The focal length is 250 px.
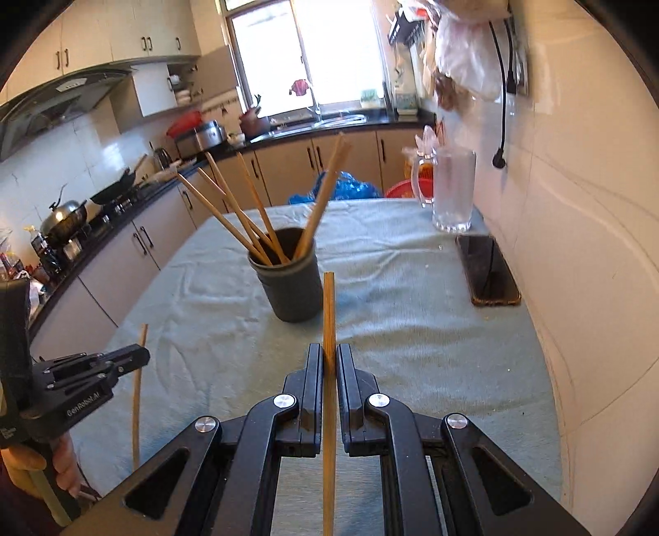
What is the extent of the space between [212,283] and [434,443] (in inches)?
17.57

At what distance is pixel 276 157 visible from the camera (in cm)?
138.0

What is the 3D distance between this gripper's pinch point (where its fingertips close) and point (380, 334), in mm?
182

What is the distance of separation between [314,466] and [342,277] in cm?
26.6

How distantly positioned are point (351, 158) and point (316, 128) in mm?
298

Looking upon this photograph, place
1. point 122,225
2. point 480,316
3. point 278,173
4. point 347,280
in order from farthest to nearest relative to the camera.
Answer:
point 278,173 > point 122,225 > point 347,280 > point 480,316

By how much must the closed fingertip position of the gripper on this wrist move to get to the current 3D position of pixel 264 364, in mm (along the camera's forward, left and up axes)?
(163, 75, -60)

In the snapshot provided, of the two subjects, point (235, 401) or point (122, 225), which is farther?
point (122, 225)

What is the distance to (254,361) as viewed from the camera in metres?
0.297

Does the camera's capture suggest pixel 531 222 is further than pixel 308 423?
Yes

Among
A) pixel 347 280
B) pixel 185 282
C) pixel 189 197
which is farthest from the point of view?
pixel 189 197

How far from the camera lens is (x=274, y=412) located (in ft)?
0.239

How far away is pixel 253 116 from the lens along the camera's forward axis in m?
1.476

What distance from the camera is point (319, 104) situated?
5.222ft

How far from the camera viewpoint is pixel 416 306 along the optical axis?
1.043 feet

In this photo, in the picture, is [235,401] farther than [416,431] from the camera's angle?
Yes

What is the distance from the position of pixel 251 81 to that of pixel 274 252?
6.885 ft

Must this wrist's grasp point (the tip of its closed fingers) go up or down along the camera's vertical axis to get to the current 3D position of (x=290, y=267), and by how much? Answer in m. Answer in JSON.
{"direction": "up", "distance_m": 0.055}

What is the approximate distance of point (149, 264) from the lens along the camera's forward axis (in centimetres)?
104.4

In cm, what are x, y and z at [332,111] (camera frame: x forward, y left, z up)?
(158.6, -5.7, 131.0)

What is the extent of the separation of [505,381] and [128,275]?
1.320 m

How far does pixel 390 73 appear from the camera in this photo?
4.064 feet

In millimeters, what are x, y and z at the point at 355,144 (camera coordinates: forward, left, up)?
(1259, -172, 784)

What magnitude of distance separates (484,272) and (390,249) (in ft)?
0.529

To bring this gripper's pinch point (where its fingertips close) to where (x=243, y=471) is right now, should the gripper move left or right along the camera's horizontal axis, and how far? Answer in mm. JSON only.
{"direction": "left", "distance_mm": 22}

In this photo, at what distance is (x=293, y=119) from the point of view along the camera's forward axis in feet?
5.478

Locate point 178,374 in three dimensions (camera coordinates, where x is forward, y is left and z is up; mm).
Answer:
(294, 203, -124)
